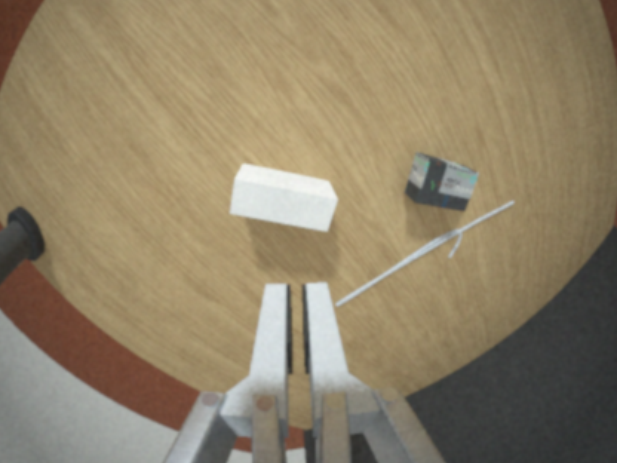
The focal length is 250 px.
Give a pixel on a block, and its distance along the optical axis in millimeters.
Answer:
(282, 198), 193 millimeters

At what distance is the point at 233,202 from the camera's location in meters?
0.19

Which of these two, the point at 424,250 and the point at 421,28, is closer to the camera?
the point at 421,28

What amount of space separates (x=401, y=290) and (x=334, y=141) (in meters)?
0.22

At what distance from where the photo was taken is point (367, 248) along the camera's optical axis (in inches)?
11.01

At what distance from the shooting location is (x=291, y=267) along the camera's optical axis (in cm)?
28.4

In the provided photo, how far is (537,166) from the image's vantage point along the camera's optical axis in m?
0.24

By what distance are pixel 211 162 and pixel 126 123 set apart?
0.323 ft

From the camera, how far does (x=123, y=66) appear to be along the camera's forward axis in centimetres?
15.5

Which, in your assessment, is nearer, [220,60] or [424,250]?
[220,60]

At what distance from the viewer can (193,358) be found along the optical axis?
37.1 centimetres

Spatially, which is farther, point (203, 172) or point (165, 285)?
point (165, 285)

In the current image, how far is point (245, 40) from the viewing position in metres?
0.16

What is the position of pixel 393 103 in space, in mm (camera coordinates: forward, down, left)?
(202, -116, -79)

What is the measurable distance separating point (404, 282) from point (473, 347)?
361 mm

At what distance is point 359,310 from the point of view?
1.091 feet

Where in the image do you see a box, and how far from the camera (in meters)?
(441, 183), 0.216 meters

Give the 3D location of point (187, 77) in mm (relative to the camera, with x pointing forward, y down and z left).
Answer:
(173, -132, 104)

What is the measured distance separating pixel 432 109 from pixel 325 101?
0.348 feet
